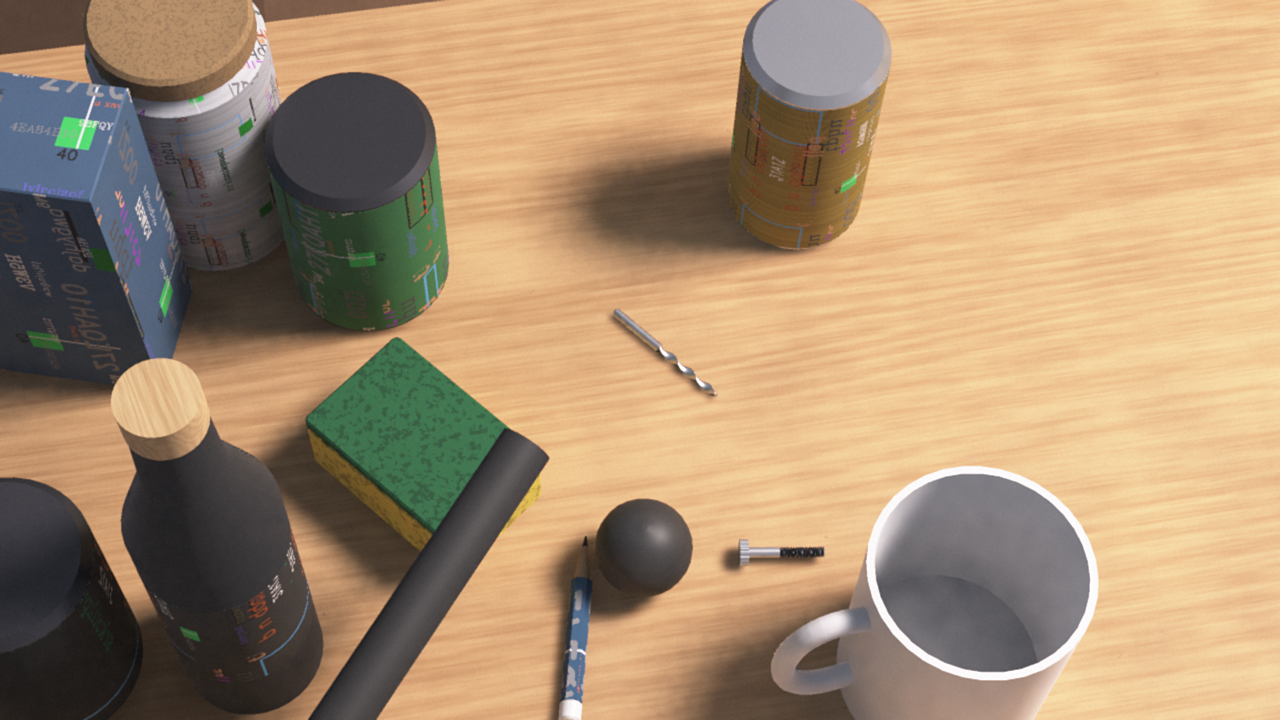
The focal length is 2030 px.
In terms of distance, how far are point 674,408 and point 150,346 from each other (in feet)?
0.784

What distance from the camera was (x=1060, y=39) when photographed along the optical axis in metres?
1.053

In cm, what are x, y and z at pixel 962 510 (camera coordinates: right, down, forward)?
(13.3, 6.2, 84.1)

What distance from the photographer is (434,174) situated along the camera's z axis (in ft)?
2.921

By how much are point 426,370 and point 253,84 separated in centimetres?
14.5

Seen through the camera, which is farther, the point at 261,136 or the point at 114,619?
the point at 261,136

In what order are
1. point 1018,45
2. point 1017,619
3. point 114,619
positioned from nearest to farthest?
point 114,619 → point 1017,619 → point 1018,45

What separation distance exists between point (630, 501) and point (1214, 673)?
265 millimetres

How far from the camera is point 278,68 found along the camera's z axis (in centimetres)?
103.1

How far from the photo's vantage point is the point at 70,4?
2089mm

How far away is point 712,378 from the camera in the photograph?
95.0cm

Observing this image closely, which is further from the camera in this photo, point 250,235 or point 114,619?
point 250,235

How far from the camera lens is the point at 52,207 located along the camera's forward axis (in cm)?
80.8

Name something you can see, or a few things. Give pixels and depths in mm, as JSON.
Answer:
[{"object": "mug", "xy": [959, 602], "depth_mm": 894}, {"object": "sponge", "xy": [405, 440], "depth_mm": 885}]

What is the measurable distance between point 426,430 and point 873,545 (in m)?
0.211

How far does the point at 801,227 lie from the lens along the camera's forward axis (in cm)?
96.4

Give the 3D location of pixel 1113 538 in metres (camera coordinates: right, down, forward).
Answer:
(0.213, 0.080, 0.916)

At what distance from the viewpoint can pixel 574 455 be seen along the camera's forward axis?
3.048ft
